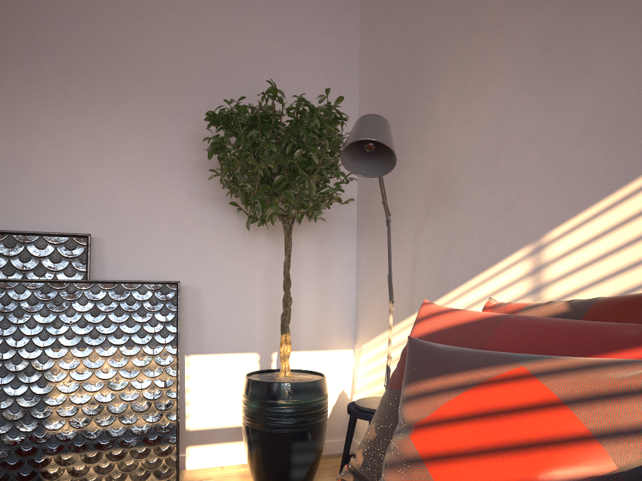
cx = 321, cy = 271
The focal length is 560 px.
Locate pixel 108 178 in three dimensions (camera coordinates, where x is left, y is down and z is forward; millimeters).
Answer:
(1095, -480, 2865)

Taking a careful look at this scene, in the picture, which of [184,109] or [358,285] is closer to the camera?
[184,109]

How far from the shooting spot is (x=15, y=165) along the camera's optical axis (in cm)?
271

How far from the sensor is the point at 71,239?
2719 mm

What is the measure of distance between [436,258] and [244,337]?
1189 mm

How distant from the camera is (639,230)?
161cm

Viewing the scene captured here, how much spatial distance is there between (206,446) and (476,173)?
2.00m

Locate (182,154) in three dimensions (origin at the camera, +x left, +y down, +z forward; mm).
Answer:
(751, -631, 3002)

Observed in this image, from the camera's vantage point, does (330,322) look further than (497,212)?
Yes

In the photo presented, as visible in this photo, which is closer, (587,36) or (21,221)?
(587,36)

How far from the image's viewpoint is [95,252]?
2836 mm

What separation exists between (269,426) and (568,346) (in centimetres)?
168

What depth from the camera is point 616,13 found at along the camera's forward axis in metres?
1.70

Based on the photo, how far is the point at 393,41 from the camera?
3005 millimetres

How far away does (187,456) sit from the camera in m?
2.98

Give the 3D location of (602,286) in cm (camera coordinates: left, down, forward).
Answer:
(-87, 5, 172)

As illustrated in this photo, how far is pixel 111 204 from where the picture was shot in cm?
287

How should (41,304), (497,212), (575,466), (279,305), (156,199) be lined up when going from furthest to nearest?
(279,305) → (156,199) → (41,304) → (497,212) → (575,466)

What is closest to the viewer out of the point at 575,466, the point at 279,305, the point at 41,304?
the point at 575,466

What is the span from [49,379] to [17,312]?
34 centimetres

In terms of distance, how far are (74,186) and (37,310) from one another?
66 cm

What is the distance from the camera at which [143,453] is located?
8.73 feet

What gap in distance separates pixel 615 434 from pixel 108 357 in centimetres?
229
